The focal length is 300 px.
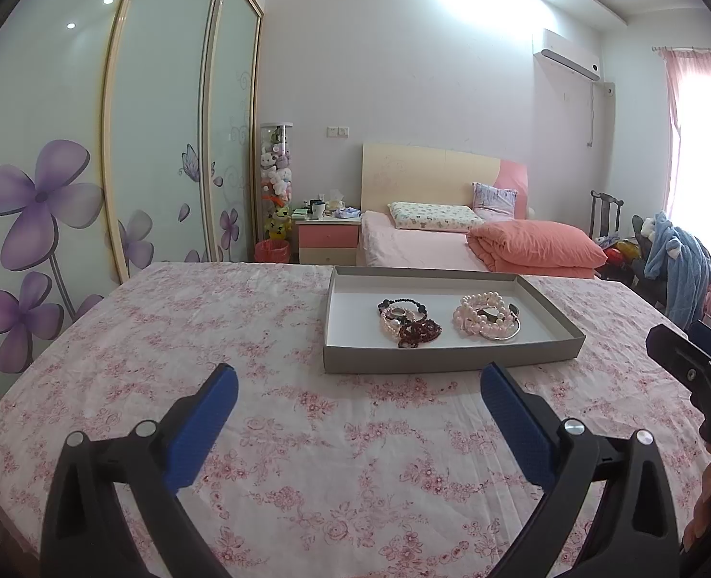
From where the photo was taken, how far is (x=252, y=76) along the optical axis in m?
1.765

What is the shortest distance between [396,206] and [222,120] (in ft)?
4.407

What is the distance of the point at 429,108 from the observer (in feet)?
6.594

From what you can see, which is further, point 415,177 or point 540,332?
point 415,177

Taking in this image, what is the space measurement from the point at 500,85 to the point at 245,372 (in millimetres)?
2810

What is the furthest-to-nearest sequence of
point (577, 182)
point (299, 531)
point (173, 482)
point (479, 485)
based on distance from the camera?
point (577, 182) > point (479, 485) > point (299, 531) > point (173, 482)

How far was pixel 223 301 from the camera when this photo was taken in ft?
1.353

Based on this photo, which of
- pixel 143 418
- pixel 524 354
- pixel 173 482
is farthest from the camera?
pixel 524 354

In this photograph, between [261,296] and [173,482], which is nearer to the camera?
[173,482]

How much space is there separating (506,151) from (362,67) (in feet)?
4.633

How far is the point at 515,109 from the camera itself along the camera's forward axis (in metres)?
1.980

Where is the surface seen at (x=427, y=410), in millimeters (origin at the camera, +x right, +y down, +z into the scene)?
(66, 111, 249)

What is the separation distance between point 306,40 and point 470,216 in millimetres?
1930

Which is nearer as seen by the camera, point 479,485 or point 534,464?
point 534,464

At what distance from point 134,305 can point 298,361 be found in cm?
31.1

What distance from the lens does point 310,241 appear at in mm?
2095

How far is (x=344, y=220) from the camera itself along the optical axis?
204.7 centimetres

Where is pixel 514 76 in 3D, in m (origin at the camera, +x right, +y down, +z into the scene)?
(1.412, -1.895, 1.836)

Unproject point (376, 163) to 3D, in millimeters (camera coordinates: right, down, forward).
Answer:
(163, -972, 2140)

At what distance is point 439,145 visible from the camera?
7.025 feet

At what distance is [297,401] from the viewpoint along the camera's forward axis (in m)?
0.254

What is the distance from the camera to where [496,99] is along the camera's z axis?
1951 mm

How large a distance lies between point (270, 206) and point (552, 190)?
258.6 centimetres
